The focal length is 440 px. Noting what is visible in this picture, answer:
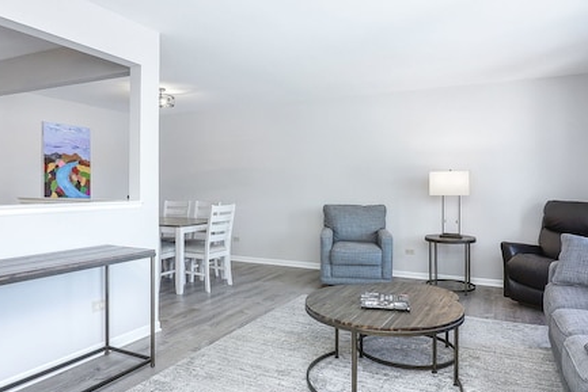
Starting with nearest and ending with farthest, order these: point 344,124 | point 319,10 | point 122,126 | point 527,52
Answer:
point 319,10 < point 527,52 < point 344,124 < point 122,126

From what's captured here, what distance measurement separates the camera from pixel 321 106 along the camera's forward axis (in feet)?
20.2

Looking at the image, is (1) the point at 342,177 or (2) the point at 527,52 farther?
(1) the point at 342,177

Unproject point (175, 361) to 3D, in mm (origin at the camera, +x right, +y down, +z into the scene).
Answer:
(-790, 1105, 2879)

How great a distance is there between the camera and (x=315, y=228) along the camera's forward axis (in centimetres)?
620

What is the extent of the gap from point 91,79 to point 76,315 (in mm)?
1945

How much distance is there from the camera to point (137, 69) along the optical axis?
10.9 feet

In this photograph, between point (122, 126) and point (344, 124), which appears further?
point (122, 126)

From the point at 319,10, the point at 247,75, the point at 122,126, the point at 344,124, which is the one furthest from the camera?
the point at 122,126

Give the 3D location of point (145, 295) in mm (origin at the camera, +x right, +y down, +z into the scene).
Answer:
(-1179, 789, 3435)

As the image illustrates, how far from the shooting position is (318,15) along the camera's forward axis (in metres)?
3.16

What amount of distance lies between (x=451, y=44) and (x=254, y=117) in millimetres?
3439

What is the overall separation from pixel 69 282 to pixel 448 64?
3896mm

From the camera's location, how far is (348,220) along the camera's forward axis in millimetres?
5464

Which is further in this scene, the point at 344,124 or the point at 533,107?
the point at 344,124

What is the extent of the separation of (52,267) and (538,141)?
4.95 m

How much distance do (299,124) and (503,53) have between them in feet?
9.58

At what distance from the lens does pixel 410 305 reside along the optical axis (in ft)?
8.37

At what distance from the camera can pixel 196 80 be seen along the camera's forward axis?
16.8ft

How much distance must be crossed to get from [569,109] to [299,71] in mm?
2984

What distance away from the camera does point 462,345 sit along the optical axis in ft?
10.5

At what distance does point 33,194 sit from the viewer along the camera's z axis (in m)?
5.76

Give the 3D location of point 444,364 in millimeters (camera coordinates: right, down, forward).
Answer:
(945, 1059, 2748)
